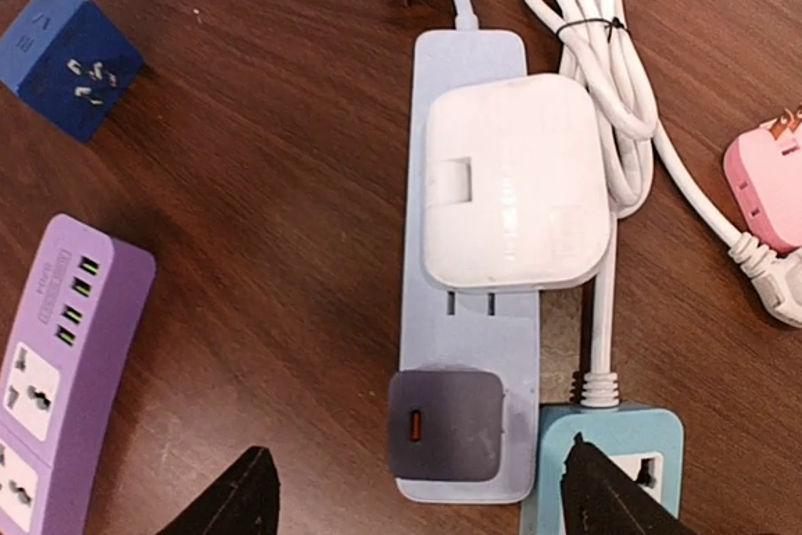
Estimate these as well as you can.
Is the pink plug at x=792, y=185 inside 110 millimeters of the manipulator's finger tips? no
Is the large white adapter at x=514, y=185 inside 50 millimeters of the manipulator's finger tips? no
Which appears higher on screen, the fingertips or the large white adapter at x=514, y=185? the large white adapter at x=514, y=185
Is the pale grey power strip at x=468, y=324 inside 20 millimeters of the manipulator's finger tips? no
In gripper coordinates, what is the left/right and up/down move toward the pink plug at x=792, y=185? right: 164 millimeters, up: 38 millimeters
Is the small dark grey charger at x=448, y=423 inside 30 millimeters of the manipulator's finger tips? yes
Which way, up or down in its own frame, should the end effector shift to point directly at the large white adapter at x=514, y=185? up
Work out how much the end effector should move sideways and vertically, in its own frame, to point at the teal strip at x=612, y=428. right: 60 millimeters, down: 24 millimeters
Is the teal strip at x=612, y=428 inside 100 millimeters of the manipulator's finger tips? yes
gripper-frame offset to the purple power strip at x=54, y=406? left: 149 millimeters, down: 40 millimeters, forward: 38 millimeters
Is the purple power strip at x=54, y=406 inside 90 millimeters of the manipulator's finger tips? no
